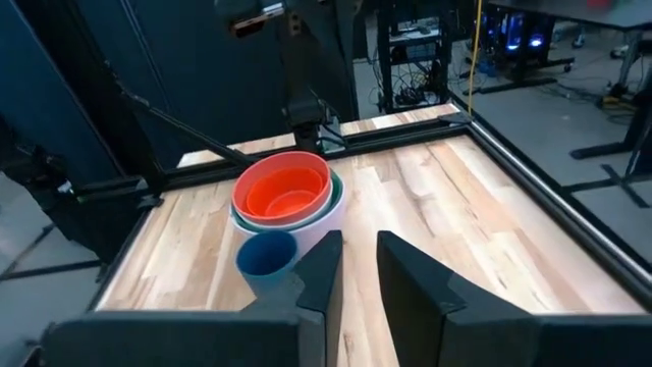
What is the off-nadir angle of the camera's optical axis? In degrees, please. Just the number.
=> 56
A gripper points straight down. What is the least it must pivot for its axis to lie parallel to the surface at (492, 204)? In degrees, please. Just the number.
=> 90
